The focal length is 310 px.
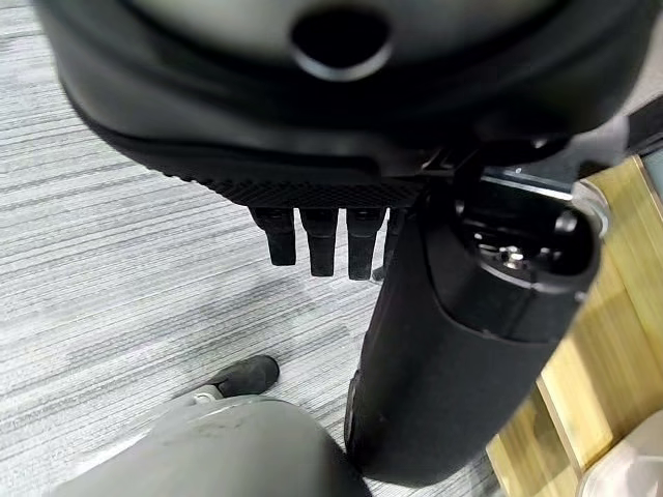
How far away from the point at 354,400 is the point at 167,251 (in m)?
0.542

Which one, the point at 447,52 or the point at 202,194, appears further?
the point at 202,194

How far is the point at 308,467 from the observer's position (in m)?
0.079

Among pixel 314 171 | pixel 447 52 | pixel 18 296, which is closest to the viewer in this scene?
pixel 447 52

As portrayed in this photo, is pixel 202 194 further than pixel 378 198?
Yes

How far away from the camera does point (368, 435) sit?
7.0cm

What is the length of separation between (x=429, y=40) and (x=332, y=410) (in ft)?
1.964

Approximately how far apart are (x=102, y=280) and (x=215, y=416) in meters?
0.521

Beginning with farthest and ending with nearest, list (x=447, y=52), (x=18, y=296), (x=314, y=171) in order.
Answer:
(x=18, y=296) > (x=314, y=171) > (x=447, y=52)

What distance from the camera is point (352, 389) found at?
8.3 cm

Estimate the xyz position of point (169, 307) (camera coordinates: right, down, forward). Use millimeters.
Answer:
(-289, 76, 513)

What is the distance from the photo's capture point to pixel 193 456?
8.4 cm

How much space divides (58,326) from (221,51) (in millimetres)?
613

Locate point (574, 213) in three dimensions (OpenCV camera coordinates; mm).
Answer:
(40, -8, 56)

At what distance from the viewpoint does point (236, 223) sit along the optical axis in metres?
0.559

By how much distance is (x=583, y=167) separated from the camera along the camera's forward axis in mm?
56

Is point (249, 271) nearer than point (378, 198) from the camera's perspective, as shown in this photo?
No

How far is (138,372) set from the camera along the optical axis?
0.491m

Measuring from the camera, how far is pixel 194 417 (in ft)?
0.364

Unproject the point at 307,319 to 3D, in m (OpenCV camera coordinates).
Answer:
(-0.072, 0.107, 0.569)

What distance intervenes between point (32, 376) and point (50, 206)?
25.6 centimetres

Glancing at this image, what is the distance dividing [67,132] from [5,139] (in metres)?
0.086

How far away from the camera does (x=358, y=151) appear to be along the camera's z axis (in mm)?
56
